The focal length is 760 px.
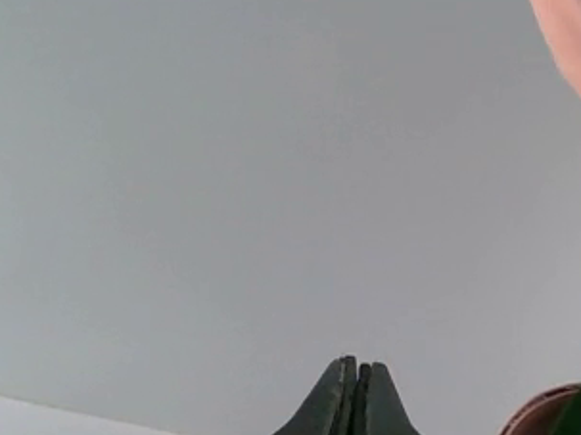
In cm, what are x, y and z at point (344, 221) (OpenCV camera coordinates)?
(5.5, 0.4, 75.5)

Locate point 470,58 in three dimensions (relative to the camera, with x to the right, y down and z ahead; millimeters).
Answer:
(152, -134, 635)

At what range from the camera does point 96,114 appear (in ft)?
2.471

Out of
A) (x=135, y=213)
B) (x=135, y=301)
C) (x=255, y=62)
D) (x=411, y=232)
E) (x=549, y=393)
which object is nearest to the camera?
(x=549, y=393)

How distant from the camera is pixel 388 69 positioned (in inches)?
25.95

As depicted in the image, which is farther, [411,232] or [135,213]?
[135,213]

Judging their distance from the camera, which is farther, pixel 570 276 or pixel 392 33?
pixel 570 276

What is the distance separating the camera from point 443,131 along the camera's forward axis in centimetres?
67.7

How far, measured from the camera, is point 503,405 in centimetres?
84.3

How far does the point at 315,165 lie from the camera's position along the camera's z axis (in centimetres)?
73.0

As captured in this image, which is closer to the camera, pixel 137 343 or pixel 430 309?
pixel 430 309

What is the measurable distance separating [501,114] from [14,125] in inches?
18.40

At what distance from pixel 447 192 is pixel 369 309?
17.2 cm

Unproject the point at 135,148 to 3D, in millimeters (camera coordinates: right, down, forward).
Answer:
(-148, -65, 767)

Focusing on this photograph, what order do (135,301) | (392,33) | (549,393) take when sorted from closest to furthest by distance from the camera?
(549,393)
(392,33)
(135,301)

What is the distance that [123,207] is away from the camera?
0.810m

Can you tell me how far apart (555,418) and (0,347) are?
31.60 inches

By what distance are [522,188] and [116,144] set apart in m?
0.393

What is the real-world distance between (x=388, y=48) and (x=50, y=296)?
50.1cm

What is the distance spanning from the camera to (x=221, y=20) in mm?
674

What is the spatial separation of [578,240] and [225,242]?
359 mm

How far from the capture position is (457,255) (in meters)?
0.746

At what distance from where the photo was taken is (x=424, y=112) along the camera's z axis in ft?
2.201
